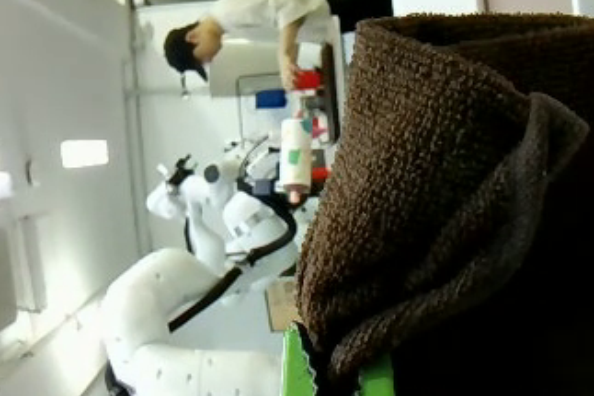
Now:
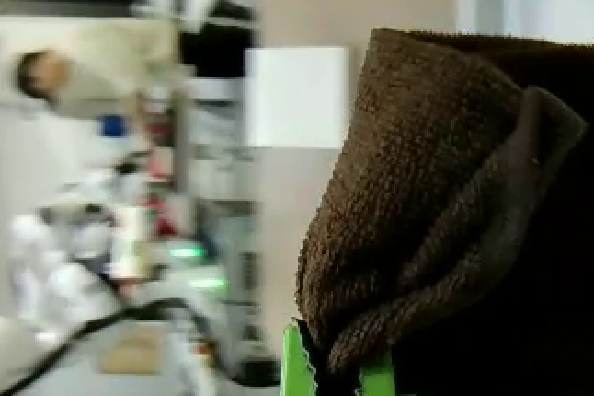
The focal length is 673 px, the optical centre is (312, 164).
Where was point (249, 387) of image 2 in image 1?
hidden
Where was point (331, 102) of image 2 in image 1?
out of view
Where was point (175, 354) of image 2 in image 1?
hidden
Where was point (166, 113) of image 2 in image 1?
[321, 68]
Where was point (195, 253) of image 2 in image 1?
hidden
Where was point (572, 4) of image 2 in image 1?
out of view
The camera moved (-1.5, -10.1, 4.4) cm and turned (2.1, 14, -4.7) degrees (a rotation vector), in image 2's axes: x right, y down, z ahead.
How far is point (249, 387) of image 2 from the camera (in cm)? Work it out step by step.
In image 1: hidden, so can't triangulate
Estimated depth: about 243.0 cm
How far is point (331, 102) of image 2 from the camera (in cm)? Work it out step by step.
In image 1: out of view, so can't triangulate
Estimated depth: about 69.9 cm
